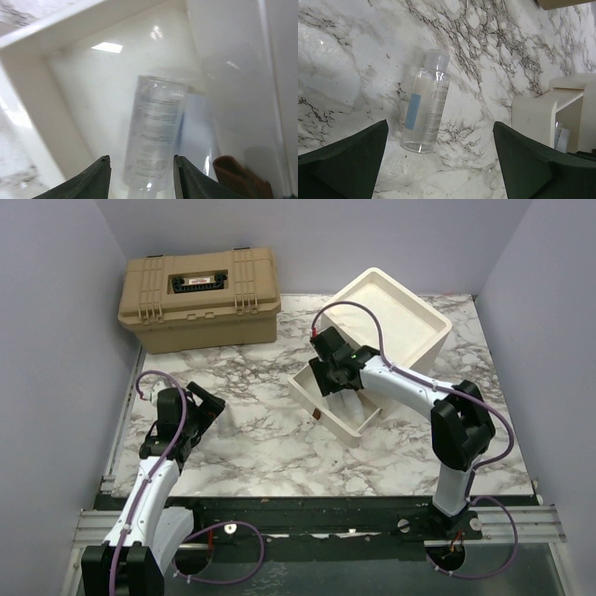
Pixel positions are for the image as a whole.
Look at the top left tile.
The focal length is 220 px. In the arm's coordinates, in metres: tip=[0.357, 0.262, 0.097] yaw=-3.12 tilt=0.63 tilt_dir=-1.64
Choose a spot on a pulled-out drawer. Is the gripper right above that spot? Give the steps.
Pulled-out drawer: at (30, 96)
Going straight down, the gripper lands at: (142, 145)
Gap right in the picture ≈ -0.075 m
Gap up in the picture ≈ 0.044 m
Picture right, in the arm's axes = (cos(yaw), sin(yaw)) = (cos(-3.12), sin(-3.12)) = (-1.000, -0.022)
Picture up, in the arm's axes = (-sin(yaw), cos(yaw)) = (0.022, -1.000)
Move = gap right × picture right + gap up × picture up = -0.075 × (-1.000, -0.022) + 0.044 × (0.022, -1.000) = (0.076, -0.042) m
Target = tip + move = (0.357, 0.262) + (0.076, -0.042) = (0.433, 0.220) m
Length of the move = √(0.076² + (-0.042)²) = 0.087 m
Lined up (within 0.02 m)? 0.087 ≥ 0.02, so no
